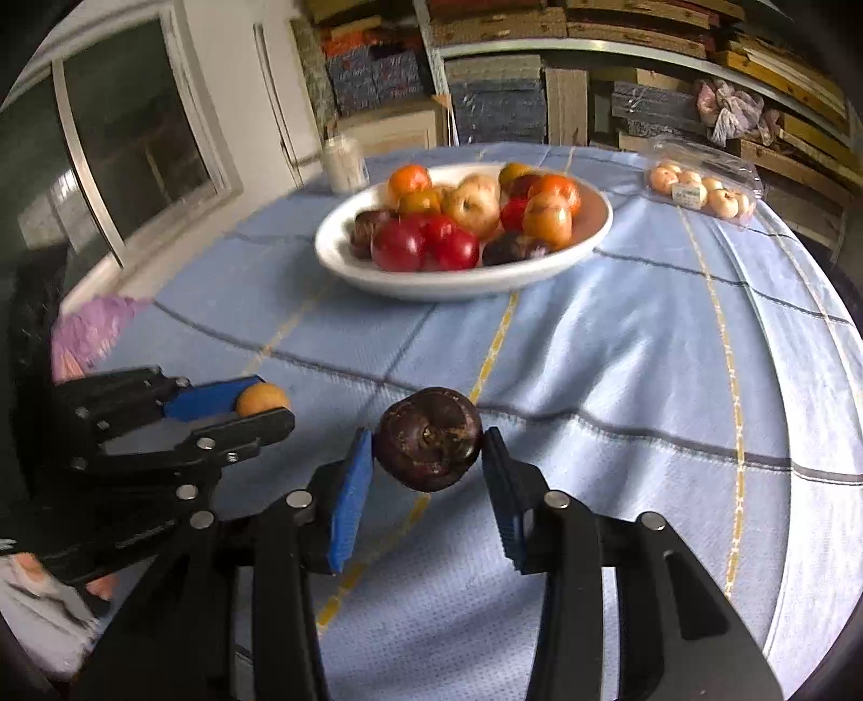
> The bowl or the tan fruit located at <263, 399>: which one is nearer the camera?
(A) the bowl
(B) the tan fruit
(B)
> Before I pick it up, is the dark purple fruit located at <429, 448> wider than 17 mm?
(A) Yes
(B) No
(A)
